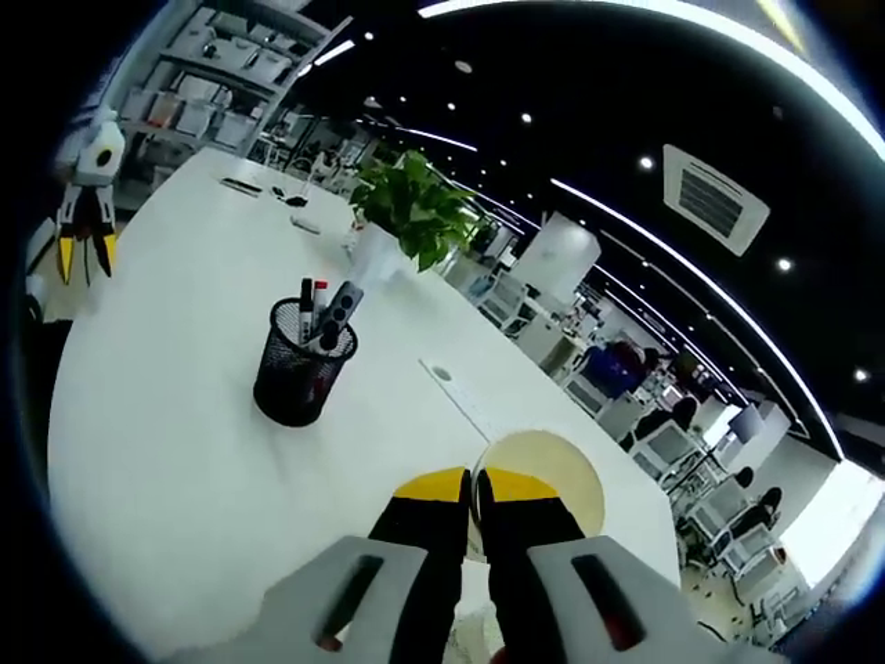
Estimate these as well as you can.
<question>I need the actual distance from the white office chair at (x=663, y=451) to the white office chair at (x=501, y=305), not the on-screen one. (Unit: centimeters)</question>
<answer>234.2</answer>
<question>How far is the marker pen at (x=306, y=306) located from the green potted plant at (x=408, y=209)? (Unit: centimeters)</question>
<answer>47.0</answer>
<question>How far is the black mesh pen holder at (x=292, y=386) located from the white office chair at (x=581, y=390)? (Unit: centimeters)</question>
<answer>247.1</answer>
